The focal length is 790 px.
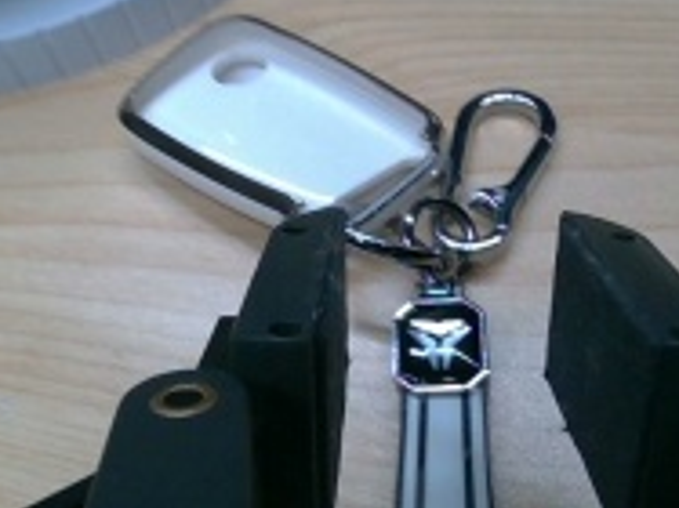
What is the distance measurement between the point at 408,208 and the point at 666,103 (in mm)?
65

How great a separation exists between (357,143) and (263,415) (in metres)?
0.092

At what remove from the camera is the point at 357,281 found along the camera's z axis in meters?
0.158

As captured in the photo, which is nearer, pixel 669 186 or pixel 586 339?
pixel 586 339

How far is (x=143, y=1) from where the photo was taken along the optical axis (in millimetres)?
197

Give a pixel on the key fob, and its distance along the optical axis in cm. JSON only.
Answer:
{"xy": [277, 139], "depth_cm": 16.2}

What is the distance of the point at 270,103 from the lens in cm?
16.7

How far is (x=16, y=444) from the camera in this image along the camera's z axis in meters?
0.150

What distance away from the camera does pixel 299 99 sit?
0.167 metres

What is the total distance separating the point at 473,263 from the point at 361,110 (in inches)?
1.56

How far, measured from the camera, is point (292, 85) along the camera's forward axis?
0.169 metres

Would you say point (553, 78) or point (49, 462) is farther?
point (553, 78)

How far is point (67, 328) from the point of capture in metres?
0.162

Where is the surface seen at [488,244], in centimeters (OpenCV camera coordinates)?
(2.9, -0.2, 15.2)

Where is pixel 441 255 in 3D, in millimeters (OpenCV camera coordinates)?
(20, 0, 152)

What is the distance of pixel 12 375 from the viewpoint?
6.23 inches

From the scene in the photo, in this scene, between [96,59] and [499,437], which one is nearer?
[499,437]

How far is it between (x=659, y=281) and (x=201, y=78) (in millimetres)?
119
